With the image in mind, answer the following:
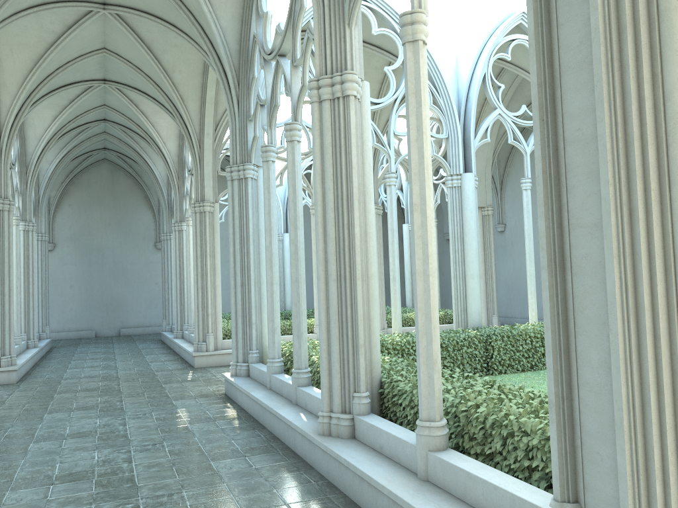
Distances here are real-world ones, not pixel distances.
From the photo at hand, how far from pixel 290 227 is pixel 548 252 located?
16.9ft

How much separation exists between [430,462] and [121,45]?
12.6 metres

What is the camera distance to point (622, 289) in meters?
2.50

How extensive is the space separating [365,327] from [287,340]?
965cm

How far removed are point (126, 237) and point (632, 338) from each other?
85.0 ft

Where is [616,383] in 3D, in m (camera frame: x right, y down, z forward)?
(1.19, 0.56, 2.51)

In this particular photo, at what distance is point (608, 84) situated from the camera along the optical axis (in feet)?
8.37

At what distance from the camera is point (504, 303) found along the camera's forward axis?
77.8 feet

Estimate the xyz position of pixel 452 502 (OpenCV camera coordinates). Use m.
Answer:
(0.78, 1.72, 4.06)

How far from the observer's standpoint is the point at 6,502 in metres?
5.41

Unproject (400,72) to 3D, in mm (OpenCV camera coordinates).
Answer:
(1630, -4786, 15460)

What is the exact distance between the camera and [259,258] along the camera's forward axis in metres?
10.5

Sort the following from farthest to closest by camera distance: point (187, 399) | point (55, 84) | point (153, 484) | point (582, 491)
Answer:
point (55, 84), point (187, 399), point (153, 484), point (582, 491)

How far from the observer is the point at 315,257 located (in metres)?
15.8

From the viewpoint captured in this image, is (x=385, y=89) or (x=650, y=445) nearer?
(x=650, y=445)

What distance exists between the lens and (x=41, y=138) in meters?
17.2

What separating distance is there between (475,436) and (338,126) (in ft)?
10.8

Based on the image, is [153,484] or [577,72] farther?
[153,484]

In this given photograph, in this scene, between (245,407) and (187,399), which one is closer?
(245,407)

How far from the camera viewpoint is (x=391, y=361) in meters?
7.45

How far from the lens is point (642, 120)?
251 cm

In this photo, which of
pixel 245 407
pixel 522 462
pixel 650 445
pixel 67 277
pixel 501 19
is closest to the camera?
pixel 650 445

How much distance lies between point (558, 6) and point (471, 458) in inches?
120
